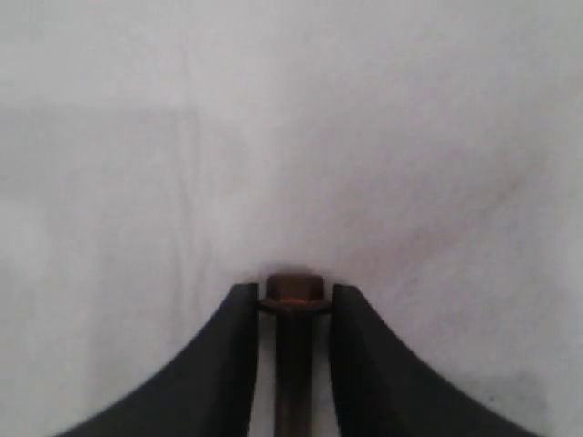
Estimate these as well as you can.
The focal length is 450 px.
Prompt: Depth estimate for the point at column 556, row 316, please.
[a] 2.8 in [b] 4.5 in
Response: b

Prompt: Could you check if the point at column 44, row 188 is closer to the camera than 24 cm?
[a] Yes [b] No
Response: a

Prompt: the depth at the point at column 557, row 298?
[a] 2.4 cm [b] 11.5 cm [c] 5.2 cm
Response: b

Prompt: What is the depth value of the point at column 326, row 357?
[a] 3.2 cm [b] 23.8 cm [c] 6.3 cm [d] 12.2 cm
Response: d

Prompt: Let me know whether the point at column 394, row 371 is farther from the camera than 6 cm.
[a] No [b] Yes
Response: b

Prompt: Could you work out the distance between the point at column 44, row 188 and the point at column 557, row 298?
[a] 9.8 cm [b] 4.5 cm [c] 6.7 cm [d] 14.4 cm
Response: d

